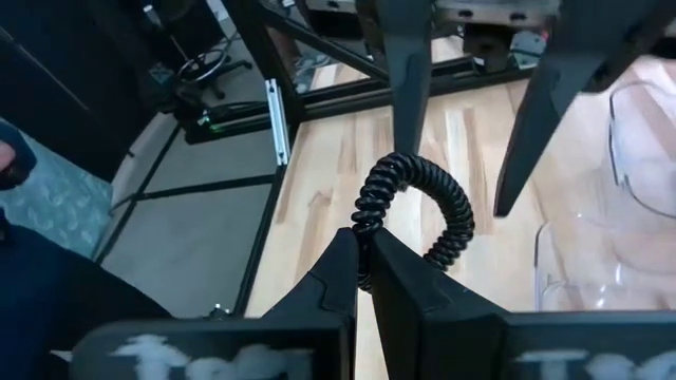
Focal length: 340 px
In three-dimensional space, how far apart are the spot at column 566, row 215 and the spot at column 147, row 281?
[a] 880 millimetres
[b] 2781 millimetres
[c] 1895 millimetres
[d] 1291 millimetres
[c]
Estimate the camera's range to the spot at column 42, row 268.
[a] 566 millimetres
[b] 321 millimetres
[a]
Relative to the camera, is the spot at column 325, row 222 farther off than the spot at column 500, row 45?
[a] No
[b] Yes
[b]
